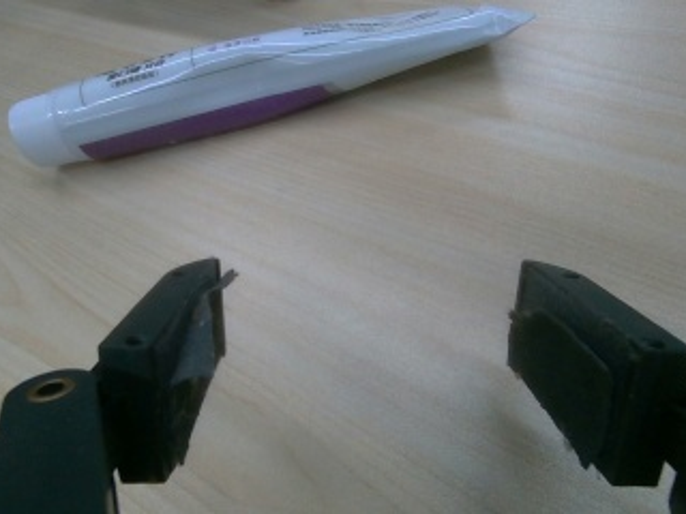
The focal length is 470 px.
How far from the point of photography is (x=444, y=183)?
0.159 m

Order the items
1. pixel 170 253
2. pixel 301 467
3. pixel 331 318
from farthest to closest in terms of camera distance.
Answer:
1. pixel 170 253
2. pixel 331 318
3. pixel 301 467

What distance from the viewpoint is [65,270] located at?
6.56 inches

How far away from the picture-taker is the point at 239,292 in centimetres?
15.0

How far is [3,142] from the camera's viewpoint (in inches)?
8.47

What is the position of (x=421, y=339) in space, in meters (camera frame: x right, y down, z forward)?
(0.022, 0.023, 0.132)

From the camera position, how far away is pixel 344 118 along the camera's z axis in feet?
0.600

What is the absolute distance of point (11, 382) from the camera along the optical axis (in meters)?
0.146

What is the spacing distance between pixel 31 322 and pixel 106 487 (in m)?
0.139

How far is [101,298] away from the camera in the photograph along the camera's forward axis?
15.7 cm

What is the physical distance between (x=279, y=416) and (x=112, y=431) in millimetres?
66

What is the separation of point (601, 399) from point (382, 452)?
63 millimetres

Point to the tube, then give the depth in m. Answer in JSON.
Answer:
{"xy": [269, 82], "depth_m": 0.173}

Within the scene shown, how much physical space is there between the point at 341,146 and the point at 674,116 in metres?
0.111

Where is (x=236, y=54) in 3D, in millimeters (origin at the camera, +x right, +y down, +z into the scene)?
(-39, -75, 169)

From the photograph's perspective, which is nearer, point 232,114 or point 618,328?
point 618,328

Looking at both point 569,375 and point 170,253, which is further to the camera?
point 170,253

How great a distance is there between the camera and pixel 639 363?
6.5cm
